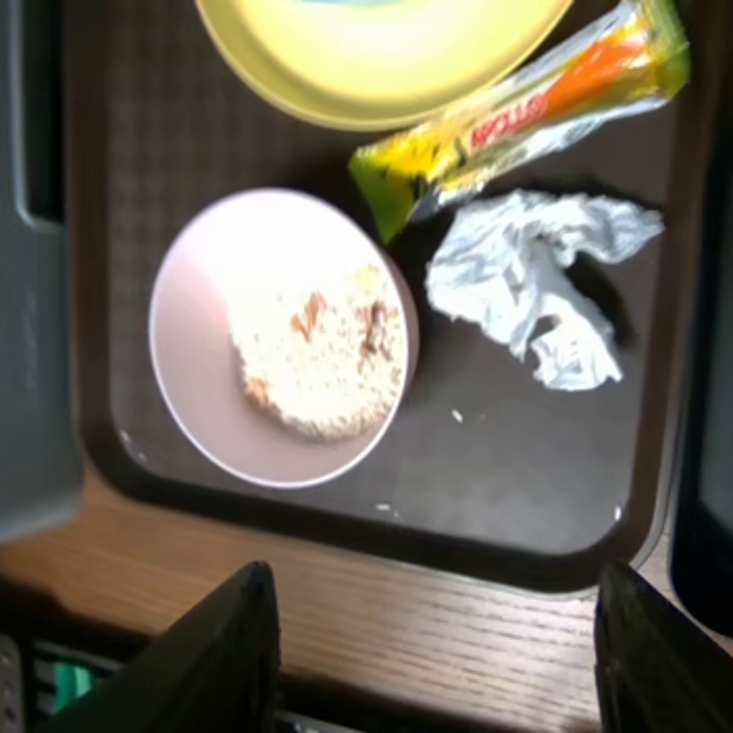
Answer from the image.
Operator: How far left/right must the TCP travel to sit in line with the small yellow-green plastic snack wrapper at x=613, y=73 in inches?
Robot: 2.6 in right
Operator: tcp to the bowl at x=271, y=238 along the approach axis, how far
Measure in inches.
Robot: 8.4 in
Operator: Which way should I jog the tool to line it up with the bowl at x=271, y=238, left or right?
Robot: Left
Operator: How far does the hand have to reach forward to get level with the small yellow-green plastic snack wrapper at x=613, y=73 in inches?
Robot: 7.8 in
